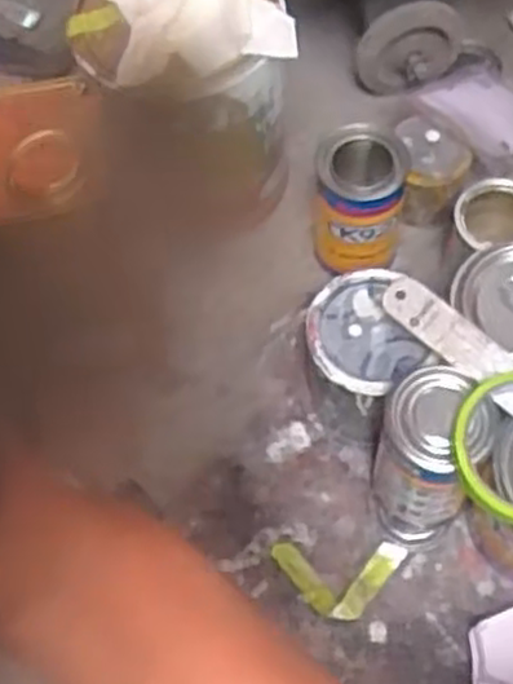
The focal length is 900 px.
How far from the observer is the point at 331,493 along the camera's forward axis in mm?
722

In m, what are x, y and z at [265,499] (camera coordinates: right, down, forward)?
(0.008, 0.123, 0.720)

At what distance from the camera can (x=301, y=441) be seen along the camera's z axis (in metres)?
0.743

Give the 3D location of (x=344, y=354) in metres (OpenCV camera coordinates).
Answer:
(0.064, 0.009, 0.657)

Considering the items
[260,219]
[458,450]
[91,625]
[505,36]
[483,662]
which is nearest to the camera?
[91,625]

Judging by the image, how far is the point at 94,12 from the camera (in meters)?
0.678

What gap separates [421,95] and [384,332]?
0.304 meters

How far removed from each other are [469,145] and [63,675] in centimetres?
60.7

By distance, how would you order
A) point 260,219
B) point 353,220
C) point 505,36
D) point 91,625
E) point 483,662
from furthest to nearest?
1. point 505,36
2. point 260,219
3. point 353,220
4. point 483,662
5. point 91,625

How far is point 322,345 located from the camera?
658mm

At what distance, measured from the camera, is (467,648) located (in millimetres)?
675

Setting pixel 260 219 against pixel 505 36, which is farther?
pixel 505 36

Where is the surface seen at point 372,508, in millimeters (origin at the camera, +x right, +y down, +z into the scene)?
(91, 128, 710)

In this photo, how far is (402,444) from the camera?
1.958 ft

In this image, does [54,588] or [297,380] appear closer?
[54,588]

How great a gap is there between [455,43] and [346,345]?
15.62 inches

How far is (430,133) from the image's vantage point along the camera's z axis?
0.790 m

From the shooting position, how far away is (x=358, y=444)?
736 millimetres

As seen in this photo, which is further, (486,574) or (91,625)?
(486,574)

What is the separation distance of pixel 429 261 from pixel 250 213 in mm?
176

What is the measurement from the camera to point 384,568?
69.6 centimetres

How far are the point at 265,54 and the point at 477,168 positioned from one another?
0.231 m

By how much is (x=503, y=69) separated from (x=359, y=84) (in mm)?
156
